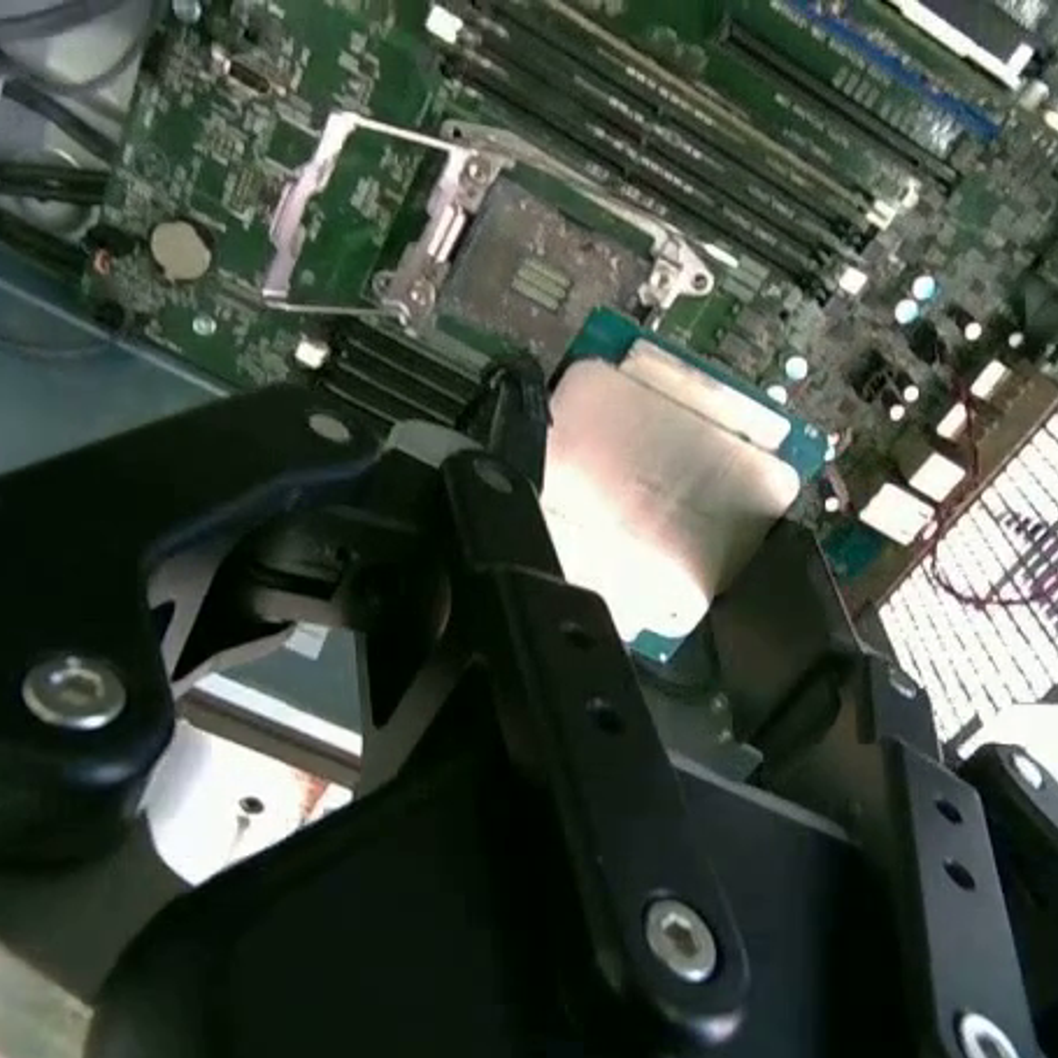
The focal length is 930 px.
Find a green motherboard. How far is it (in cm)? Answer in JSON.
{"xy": [375, 196], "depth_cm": 30.8}
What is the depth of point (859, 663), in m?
0.125
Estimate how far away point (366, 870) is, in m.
0.065
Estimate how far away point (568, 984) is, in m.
0.063
